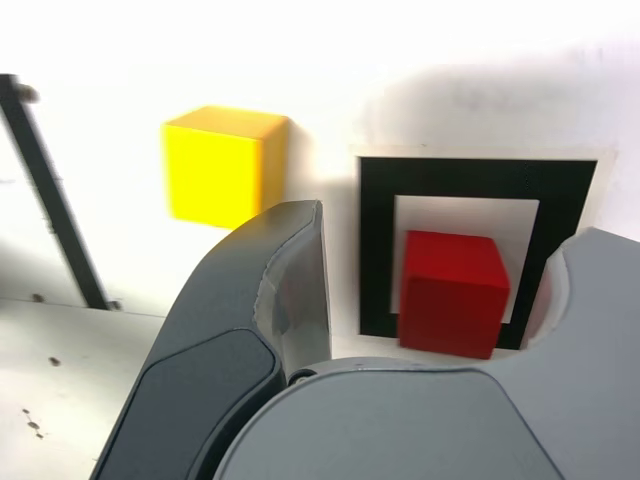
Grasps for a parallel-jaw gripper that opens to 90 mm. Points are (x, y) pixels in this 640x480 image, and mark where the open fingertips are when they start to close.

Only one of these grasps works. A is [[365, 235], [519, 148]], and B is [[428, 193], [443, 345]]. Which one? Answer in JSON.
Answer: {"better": "B", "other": "slips"}

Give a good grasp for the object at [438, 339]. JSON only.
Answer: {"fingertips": [[378, 273], [514, 288]]}

